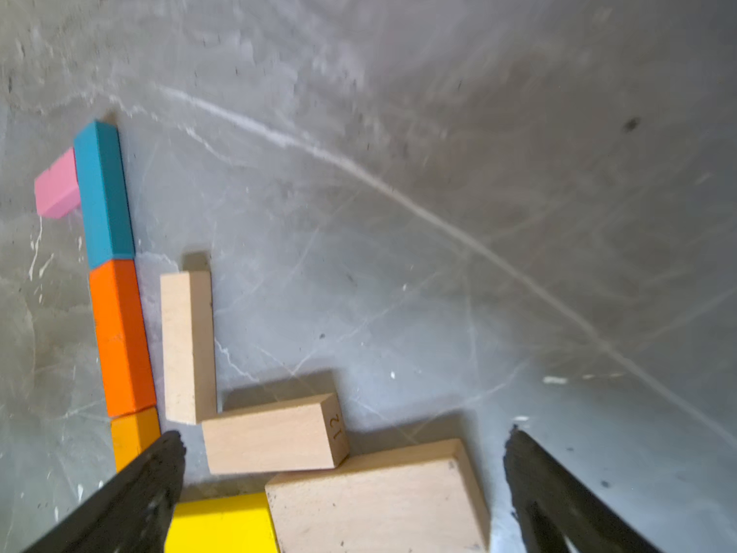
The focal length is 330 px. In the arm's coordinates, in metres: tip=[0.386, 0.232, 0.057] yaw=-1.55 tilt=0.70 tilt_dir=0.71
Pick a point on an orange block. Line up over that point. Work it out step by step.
Orange block: at (123, 354)
Spot straight below the gripper: (395, 397)
Error right in the image ≈ -0.170 m
Error up in the image ≈ 0.003 m
Image right, in the arm's axes = (cos(yaw), sin(yaw)) = (cos(-1.55), sin(-1.55)) = (0.021, -1.000)
Image up, in the arm's axes = (-sin(yaw), cos(yaw)) = (1.000, 0.021)
Move = error right × image right + error up × image up = -0.170 × (0.021, -1.000) + 0.003 × (1.000, 0.021) = (-0.001, 0.170) m
Target = tip + move = (0.386, 0.232) + (-0.001, 0.170) = (0.385, 0.402) m
Length of the move = √((-0.001)² + 0.170²) = 0.170 m
Lined up before the move (within 0.02 m)? 0.170 ≥ 0.02, so no
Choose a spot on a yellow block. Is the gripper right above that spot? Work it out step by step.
Yellow block: at (224, 525)
Spot straight below the gripper: (395, 397)
Error right in the image ≈ -0.083 m
Error up in the image ≈ -0.067 m
Image right, in the arm's axes = (cos(yaw), sin(yaw)) = (cos(-1.55), sin(-1.55)) = (0.021, -1.000)
Image up, in the arm's axes = (-sin(yaw), cos(yaw)) = (1.000, 0.021)
Move = error right × image right + error up × image up = -0.083 × (0.021, -1.000) + (-0.067) × (1.000, 0.021) = (-0.069, 0.082) m
Target = tip + move = (0.386, 0.232) + (-0.069, 0.082) = (0.317, 0.314) m
Length of the move = √((-0.069)² + 0.082²) = 0.107 m
Lined up (within 0.02 m)? 0.107 ≥ 0.02, so no
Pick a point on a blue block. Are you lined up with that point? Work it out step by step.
Blue block: at (100, 175)
Spot straight below the gripper: (395, 397)
Error right in the image ≈ -0.198 m
Error up in the image ≈ 0.111 m
Image right, in the arm's axes = (cos(yaw), sin(yaw)) = (cos(-1.55), sin(-1.55)) = (0.021, -1.000)
Image up, in the arm's axes = (-sin(yaw), cos(yaw)) = (1.000, 0.021)
Move = error right × image right + error up × image up = -0.198 × (0.021, -1.000) + 0.111 × (1.000, 0.021) = (0.107, 0.200) m
Target = tip + move = (0.386, 0.232) + (0.107, 0.200) = (0.493, 0.432) m
Length of the move = √(0.107² + 0.200²) = 0.227 m
Lined up (within 0.02 m)? 0.227 ≥ 0.02, so no
